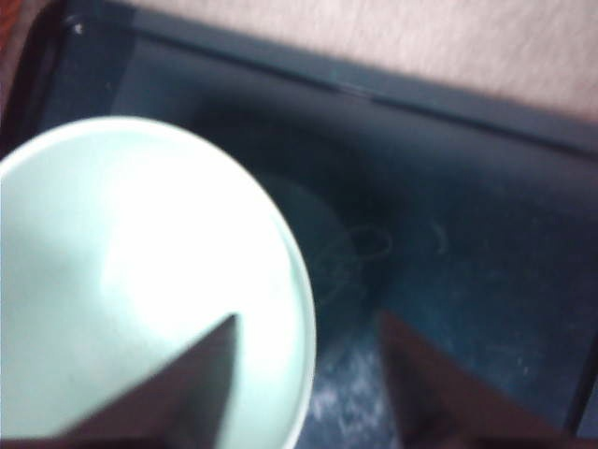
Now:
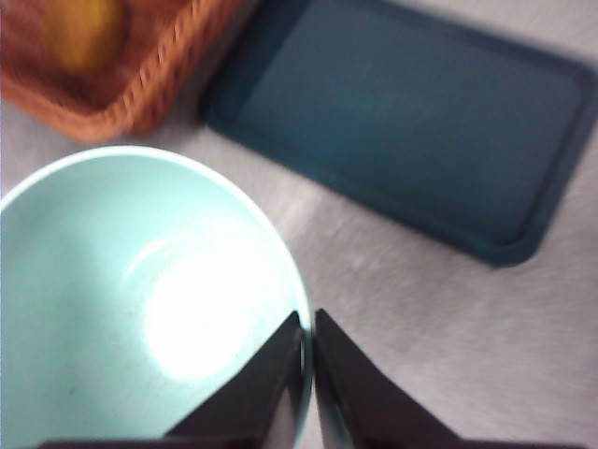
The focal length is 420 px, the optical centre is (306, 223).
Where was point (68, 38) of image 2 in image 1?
out of view
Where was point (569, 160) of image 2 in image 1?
out of view
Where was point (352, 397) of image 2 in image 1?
on the gripper
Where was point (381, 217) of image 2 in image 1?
out of view
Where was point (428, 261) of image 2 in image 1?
out of view
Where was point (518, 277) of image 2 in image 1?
out of view
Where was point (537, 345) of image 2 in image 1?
out of view
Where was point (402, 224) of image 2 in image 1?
out of view
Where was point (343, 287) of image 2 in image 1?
out of view
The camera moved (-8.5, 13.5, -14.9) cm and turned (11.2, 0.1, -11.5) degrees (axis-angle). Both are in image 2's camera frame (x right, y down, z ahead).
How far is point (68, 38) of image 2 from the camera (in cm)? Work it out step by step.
Match in image 1: out of view, so can't triangulate
Estimated depth ≈ 32.7 cm
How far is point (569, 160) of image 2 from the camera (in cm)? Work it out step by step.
Match in image 1: out of view, so can't triangulate
Estimated depth ≈ 27.8 cm
